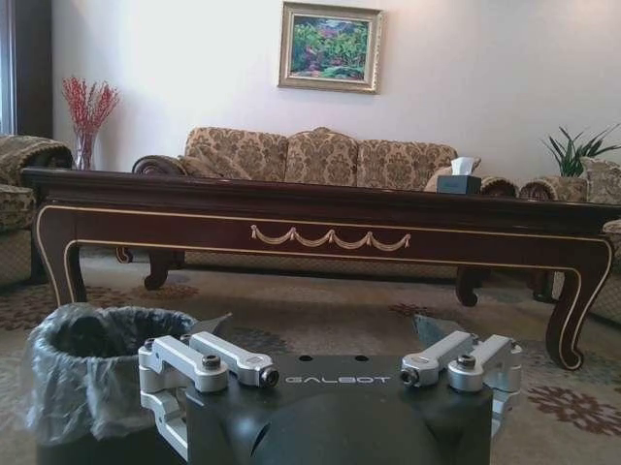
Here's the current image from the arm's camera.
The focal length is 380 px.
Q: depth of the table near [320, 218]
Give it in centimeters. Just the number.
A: 107
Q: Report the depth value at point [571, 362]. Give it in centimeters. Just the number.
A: 114
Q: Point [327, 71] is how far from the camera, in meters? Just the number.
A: 3.04
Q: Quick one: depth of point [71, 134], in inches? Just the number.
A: 120
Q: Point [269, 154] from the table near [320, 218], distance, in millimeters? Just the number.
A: 1828
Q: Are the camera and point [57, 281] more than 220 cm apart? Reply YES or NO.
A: NO
